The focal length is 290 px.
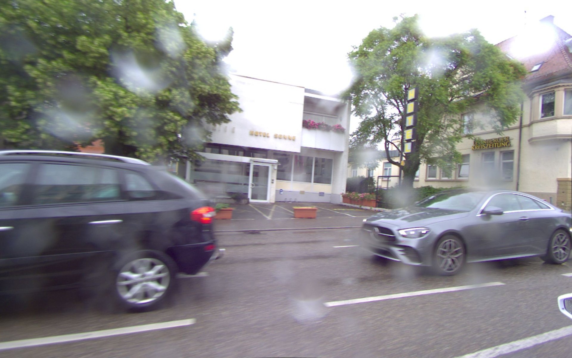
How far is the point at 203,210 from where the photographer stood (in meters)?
3.63

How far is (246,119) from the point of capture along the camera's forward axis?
57.0ft

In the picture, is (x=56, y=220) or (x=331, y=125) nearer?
(x=56, y=220)

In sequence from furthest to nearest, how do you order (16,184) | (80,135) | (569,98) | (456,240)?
(569,98) > (80,135) > (456,240) > (16,184)

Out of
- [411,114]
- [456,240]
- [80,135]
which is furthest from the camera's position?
[411,114]

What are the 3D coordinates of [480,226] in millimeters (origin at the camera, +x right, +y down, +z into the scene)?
(3348, 760, 5112)

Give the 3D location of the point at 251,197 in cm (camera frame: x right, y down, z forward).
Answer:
(-221, 97, 1758)

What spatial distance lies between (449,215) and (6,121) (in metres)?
13.2

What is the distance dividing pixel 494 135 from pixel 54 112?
2592cm

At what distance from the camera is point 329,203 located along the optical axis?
693 inches

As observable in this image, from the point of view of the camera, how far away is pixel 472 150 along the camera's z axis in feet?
77.0

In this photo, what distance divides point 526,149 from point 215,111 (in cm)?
2039

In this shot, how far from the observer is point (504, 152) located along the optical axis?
21.5 meters

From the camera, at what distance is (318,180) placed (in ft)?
71.5

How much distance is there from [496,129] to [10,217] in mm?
23143

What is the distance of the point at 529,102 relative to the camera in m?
19.5

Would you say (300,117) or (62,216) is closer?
(62,216)

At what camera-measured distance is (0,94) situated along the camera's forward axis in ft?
32.5

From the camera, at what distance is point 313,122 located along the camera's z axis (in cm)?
1879

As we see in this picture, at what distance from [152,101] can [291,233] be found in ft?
40.9

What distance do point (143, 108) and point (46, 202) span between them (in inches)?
281

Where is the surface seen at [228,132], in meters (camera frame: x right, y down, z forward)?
(-3.46, -2.70, 17.07)

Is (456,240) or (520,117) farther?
(520,117)
